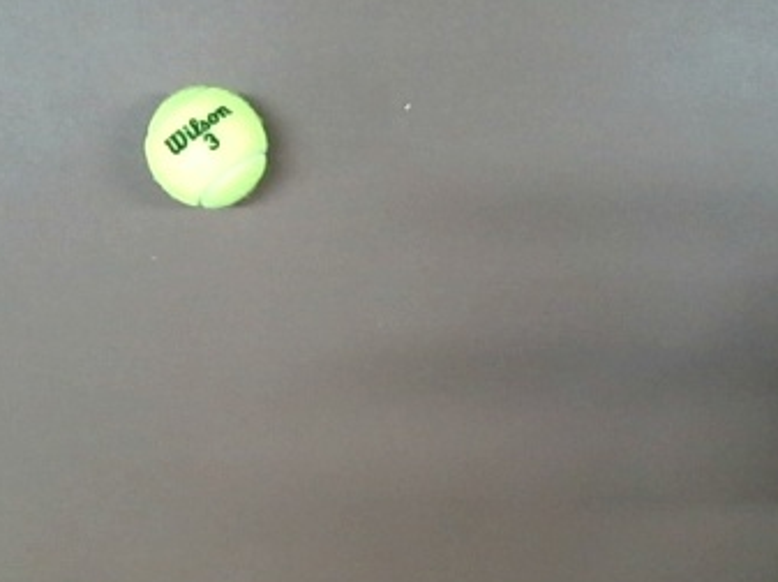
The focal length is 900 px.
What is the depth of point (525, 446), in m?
0.61
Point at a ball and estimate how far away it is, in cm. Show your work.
Location: (204, 139)
Endpoints: (146, 146), (266, 146)
Size in the image = 266 − 146 = 120 px
Real size ≈ 6.6 cm
Distance = focal length × real size / size in the image = 900 × 6.6 / 120 = 49.5 cm
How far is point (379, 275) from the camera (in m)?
0.58
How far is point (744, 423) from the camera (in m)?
0.62
